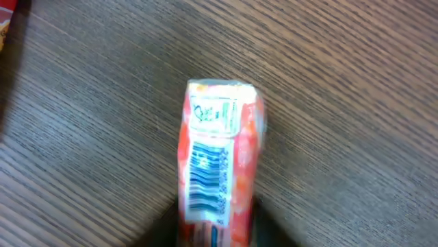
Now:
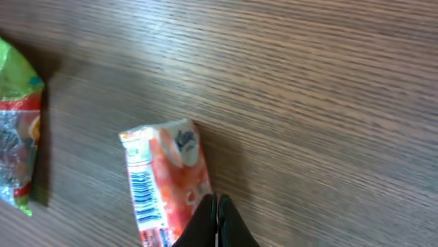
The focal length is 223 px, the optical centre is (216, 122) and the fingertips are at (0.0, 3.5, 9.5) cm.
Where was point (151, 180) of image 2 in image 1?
[228, 161]
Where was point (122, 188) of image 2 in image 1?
[121, 152]
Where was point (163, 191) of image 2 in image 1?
[239, 181]
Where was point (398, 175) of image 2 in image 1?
out of view
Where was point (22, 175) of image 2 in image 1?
out of view
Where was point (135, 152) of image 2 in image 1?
[213, 116]
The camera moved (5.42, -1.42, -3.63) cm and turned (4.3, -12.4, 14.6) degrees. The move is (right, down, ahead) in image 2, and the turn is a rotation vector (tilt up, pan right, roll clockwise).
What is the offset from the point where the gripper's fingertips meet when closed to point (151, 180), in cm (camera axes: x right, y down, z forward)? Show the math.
In image 1: (228, 161)
Lens distortion: small
Corrected for the turn = (228, 161) rotated by (-4.3, 12.4, -14.6) degrees = (290, 169)
Parallax in x = 290 - 151 = 139 px
Pixels from centre = 290 - 216 = 74 px
Depth = (focal length * move right - pixels from centre * move ahead) / parallax = (223 * 5.42 - 74 * (-3.63)) / 139 = (1208.66 - (-268.62)) / 139 = 1477.28 / 139 = 10.6 cm
Right of the camera = (x - centre x) * depth / focal length = (151 - 216) * 10.6 / 223 = -3.1 cm
Down from the camera = (y - centre y) * depth / focal length = (180 - 122) * 10.6 / 223 = 2.8 cm
From the fingertips = (right, down, depth) - fingertips = (-3.1, 2.8, 10.6) - (0.0, 3.5, 9.5) = (-3.1, -0.7, 1.1) cm
Would closing now pinch that exact spot? maybe
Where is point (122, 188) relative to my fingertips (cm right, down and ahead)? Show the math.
In image 1: (121, 152)
Lens distortion: small
Corrected for the turn = (121, 152) rotated by (-4.3, 12.4, -14.6) degrees = (184, 183)
Parallax in x = 184 - 122 = 62 px
Pixels from centre = 184 - 216 = -32 px
Depth = (focal length * move right - pixels from centre * move ahead) / parallax = (223 * 5.42 - (-32) * (-3.63)) / 62 = (1208.66 - 116.16) / 62 = 1092.5 / 62 = 17.6 cm
Right of the camera: about -7.6 cm
Down from the camera: about 5.3 cm
From the fingertips = (right, down, depth) - fingertips = (-7.6, 5.3, 17.6) - (0.0, 3.5, 9.5) = (-7.6, 1.8, 8.1) cm
Would closing now pinch that exact spot? no
